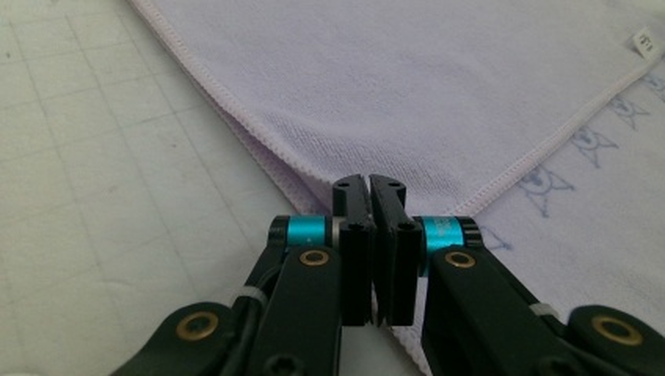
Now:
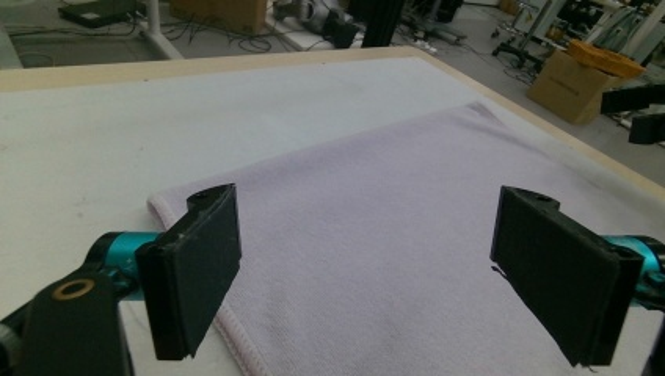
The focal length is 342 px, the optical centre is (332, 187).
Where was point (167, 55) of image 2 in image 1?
out of view
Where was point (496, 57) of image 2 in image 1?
out of view
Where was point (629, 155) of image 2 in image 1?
out of view
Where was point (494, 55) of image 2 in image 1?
out of view
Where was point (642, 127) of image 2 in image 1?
out of view
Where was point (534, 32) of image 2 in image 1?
out of view
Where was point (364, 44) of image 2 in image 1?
out of view
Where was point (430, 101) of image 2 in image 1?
out of view
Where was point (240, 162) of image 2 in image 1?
out of view
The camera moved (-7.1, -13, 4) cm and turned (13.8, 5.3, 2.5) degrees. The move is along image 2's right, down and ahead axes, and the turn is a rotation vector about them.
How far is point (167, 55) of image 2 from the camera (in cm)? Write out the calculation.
Match in image 1: out of view, so can't triangulate
Depth by eye ~ 155.7 cm
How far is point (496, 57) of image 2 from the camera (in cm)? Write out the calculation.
Match in image 1: out of view, so can't triangulate
Depth by eye ~ 314.3 cm
